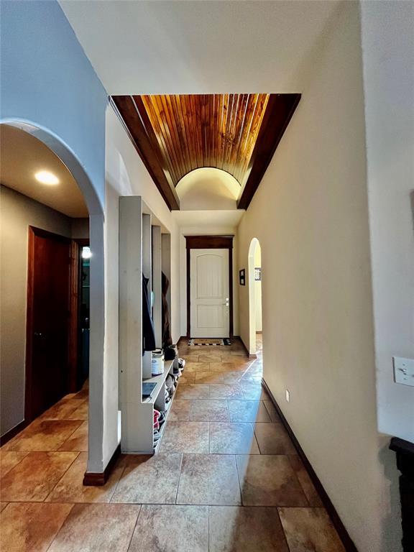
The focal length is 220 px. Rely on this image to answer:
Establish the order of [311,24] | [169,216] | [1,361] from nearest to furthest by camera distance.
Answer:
1. [311,24]
2. [1,361]
3. [169,216]

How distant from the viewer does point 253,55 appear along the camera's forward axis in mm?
1388

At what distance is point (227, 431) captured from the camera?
6.89 ft

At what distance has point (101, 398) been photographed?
60.7 inches

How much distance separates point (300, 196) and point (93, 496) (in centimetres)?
253

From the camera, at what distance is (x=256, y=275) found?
21.8 ft

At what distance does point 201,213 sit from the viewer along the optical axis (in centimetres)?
451

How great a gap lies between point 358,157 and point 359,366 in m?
1.00

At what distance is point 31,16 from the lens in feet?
3.16

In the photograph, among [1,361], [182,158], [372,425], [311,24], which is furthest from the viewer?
[182,158]

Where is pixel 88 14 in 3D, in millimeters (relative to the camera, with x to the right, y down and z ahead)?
(-616, -1361, 1172)

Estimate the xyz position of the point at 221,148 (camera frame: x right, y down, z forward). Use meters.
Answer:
(0.21, -1.93, 3.41)

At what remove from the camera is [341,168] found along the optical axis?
1.21 meters

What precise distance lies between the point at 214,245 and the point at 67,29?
474 cm

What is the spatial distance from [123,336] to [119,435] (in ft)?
2.60

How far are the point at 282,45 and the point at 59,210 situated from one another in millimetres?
2723

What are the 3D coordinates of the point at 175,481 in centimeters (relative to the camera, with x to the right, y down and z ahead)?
(-22, 143, 156)

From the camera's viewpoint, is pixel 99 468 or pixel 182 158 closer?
pixel 99 468

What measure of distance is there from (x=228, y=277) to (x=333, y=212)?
4.54 meters

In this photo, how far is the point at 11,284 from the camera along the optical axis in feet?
7.10

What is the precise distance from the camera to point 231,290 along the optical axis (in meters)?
5.79

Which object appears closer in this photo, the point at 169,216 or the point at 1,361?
the point at 1,361

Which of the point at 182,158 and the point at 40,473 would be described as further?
the point at 182,158
